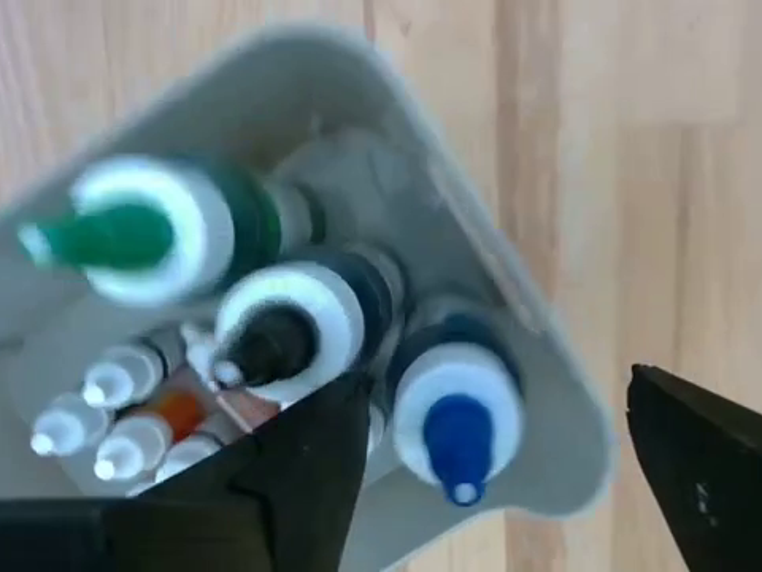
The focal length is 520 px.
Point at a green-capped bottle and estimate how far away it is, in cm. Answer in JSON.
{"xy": [157, 231], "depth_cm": 10.3}
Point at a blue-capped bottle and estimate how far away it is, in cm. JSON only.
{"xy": [454, 417], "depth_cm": 11.1}
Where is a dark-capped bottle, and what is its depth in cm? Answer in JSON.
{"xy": [288, 331], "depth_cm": 11.4}
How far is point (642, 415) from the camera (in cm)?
9.8
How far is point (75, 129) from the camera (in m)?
0.190
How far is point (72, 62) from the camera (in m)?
0.187
